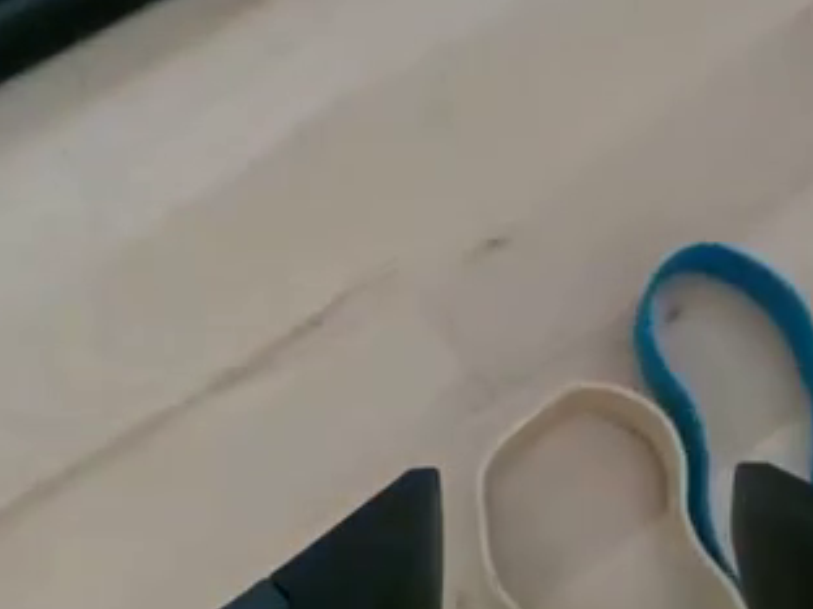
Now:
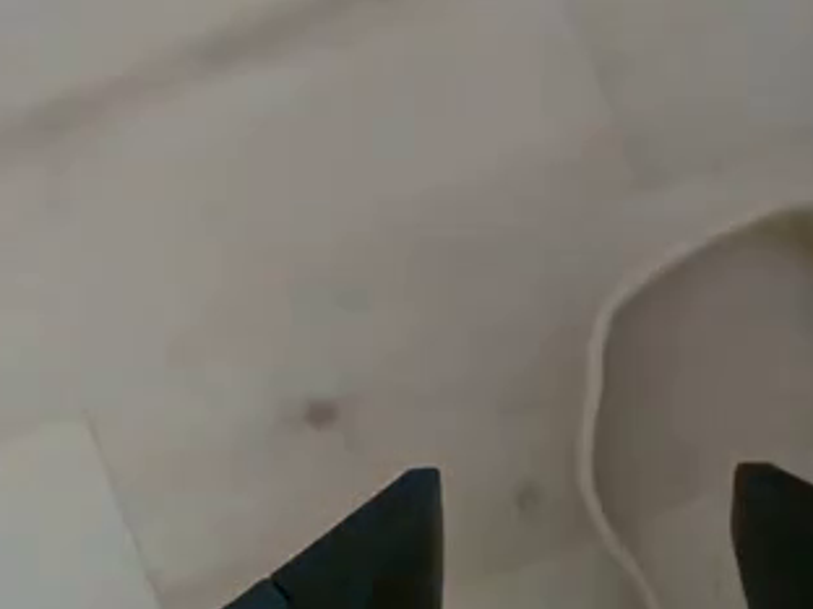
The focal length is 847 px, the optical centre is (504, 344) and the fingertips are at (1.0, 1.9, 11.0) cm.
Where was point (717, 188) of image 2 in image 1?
[529, 392]
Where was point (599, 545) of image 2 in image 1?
out of view
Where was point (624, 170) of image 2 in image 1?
[471, 396]
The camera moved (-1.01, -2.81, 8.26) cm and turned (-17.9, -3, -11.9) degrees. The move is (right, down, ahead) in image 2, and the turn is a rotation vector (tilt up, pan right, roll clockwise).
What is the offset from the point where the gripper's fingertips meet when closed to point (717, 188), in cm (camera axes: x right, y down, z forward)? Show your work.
In image 1: (529, 392)
Lens distortion: small
With the camera's turn undone = (529, 392) rotated by (17.9, 3, 11.9) degrees = (592, 133)
Disparity in x = 592 - 717 = -125 px
Pixels from centre = 592 - 504 = 88 px
Depth = (focal length × move right - pixels from centre × move ahead) / disparity = (847 × (-1.01) - 88 × 8.26) / (-125) = (-855.47 - 726.88) / (-125) = -1582.35 / (-125) = 12.7 cm
Right of the camera = (x - centre x) × depth / focal length = (717 - 504) × 12.7 / 847 = 3.2 cm
Down from the camera = (y - centre y) × depth / focal length = (188 - 344) × 12.7 / 847 = -2.3 cm
Offset = (right, down, depth) - fingertips = (3.2, -2.3, 12.7) - (1.0, 1.9, 11.0) = (2.2, -4.2, 1.7) cm
Is that point where the fingertips would close? no
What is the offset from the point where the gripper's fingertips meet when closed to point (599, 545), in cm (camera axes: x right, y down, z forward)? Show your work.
In image 1: out of view, so can't triangulate
Depth by eye ≈ 13.2 cm
Right of the camera = (x - centre x) × depth / focal length = (599 - 504) × 13.2 / 847 = 1.5 cm
Down from the camera = (y - centre y) × depth / focal length = (545 - 344) × 13.2 / 847 = 3.1 cm
Offset = (right, down, depth) - fingertips = (1.5, 3.1, 13.2) - (1.0, 1.9, 11.0) = (0.5, 1.2, 2.2) cm
Is that point where the fingertips would close? no
